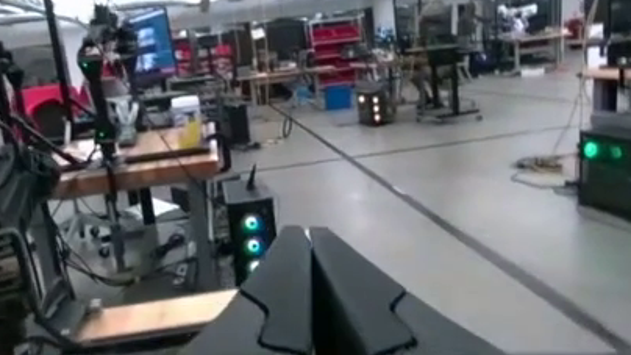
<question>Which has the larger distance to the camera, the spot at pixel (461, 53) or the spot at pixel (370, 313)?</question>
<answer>The spot at pixel (461, 53).</answer>
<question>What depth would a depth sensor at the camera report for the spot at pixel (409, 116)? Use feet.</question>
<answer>21.8 feet.</answer>
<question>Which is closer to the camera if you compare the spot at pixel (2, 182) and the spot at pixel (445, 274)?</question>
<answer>The spot at pixel (2, 182).</answer>
